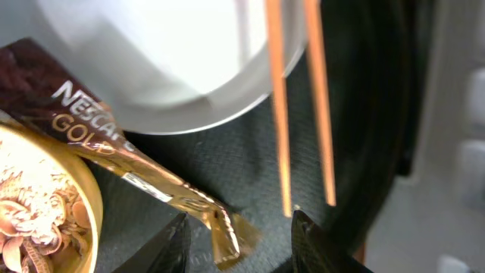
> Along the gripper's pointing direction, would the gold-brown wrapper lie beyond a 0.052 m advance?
no
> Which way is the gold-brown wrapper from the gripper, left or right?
left
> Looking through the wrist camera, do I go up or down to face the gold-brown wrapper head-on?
up
